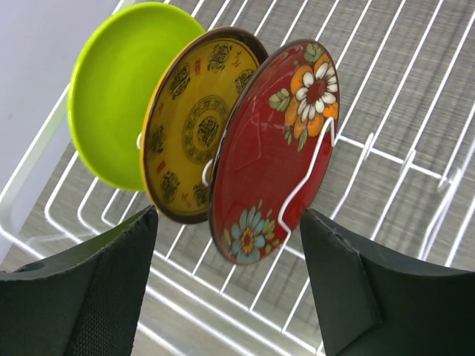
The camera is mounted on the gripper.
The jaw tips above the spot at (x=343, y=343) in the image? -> Yes
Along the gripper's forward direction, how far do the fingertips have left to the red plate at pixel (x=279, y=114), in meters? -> 0.072 m
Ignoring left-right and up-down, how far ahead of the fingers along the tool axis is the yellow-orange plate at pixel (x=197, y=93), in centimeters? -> 9.4 cm
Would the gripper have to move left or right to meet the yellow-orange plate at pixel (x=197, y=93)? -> Left
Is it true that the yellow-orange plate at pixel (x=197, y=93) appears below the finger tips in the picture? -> No
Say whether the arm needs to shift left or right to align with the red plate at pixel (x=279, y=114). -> Right
